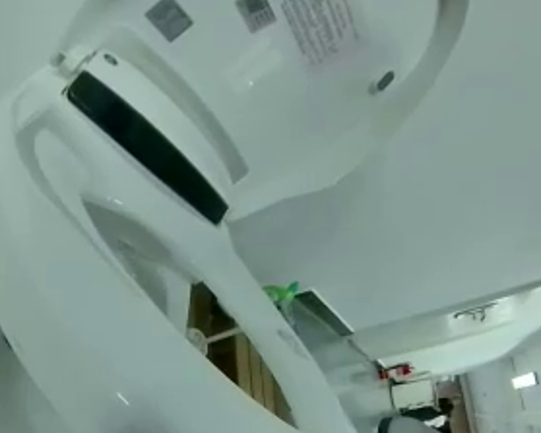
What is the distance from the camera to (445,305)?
1752mm

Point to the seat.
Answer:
(183, 379)

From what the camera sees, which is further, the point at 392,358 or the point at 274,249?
the point at 392,358

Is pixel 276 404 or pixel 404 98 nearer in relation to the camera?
pixel 404 98

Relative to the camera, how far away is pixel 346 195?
2.894 feet

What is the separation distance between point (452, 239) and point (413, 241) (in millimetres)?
187

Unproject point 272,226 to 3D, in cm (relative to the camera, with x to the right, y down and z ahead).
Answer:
(0.6, 3.0, 95.4)

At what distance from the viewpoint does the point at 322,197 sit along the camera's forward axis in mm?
879

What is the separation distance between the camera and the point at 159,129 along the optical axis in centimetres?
41.4

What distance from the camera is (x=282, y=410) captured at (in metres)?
0.996

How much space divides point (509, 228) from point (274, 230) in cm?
98.3

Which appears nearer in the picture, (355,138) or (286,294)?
(355,138)

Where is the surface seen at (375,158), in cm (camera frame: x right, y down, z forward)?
(26.8, -15.7, 77.8)

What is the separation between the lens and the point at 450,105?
657 mm

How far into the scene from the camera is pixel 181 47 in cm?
40.2

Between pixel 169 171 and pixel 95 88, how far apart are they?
0.150 metres

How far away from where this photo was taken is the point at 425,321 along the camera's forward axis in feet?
6.356

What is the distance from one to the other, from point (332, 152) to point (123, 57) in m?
0.360
